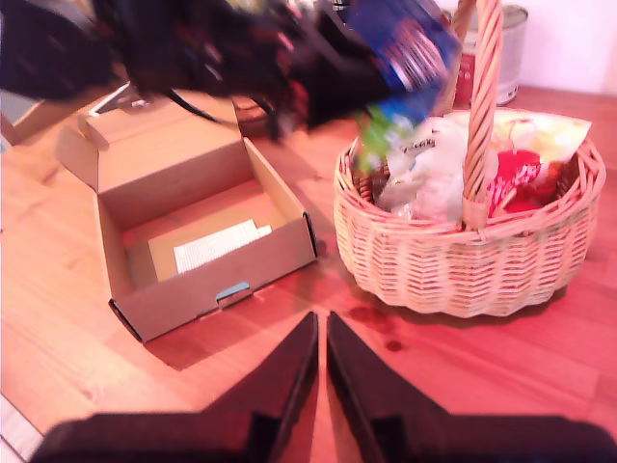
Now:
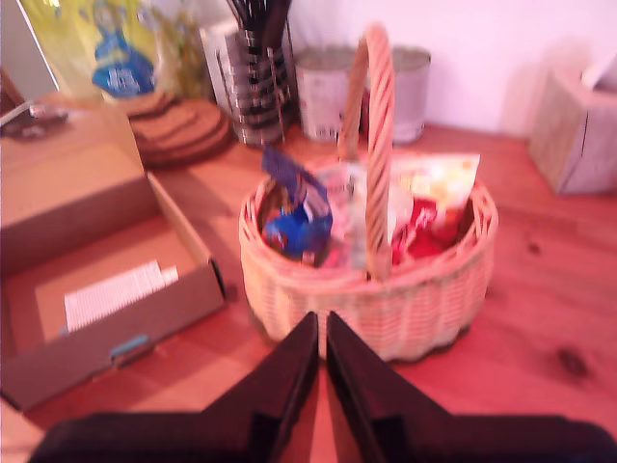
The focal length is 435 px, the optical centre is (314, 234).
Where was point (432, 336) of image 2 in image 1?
[525, 292]
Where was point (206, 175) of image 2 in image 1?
[297, 143]
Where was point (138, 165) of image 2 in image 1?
[235, 131]
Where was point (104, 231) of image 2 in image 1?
[205, 192]
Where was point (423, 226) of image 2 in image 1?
[524, 182]
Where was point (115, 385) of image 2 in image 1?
[220, 323]
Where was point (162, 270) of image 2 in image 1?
[258, 228]
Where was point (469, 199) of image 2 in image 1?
[575, 154]
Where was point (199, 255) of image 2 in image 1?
[291, 211]
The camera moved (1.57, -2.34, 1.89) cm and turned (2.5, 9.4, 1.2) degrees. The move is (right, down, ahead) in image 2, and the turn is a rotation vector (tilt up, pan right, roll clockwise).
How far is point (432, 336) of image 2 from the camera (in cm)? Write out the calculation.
Same point in image 1: (525, 292)
Lens distortion: small
Corrected for the turn = (525, 292) rotated by (-2.5, -9.4, -1.2) degrees = (445, 304)
Shift in y = 304 − 336 = -32 px
Pixels from centre = 304 − 234 = 70 px
Depth = (focal length × move down − pixels from centre × move ahead) / shift = (435 × (-2.34) − 70 × 1.89) / (-32) = (-1017.9 − 132.3) / (-32) = -1150.2 / (-32) = 35.9 cm
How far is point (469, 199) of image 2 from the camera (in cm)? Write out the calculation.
Same point in image 1: (575, 154)
Lens distortion: small
Corrected for the turn = (575, 154) rotated by (-2.5, -9.4, -1.2) degrees = (483, 175)
Shift in y = 175 − 199 = -24 px
Pixels from centre = 175 − 234 = -59 px
Depth = (focal length × move down − pixels from centre × move ahead) / shift = (435 × (-2.34) − (-59) × 1.89) / (-24) = (-1017.9 − (-111.51)) / (-24) = -906.39 / (-24) = 37.8 cm
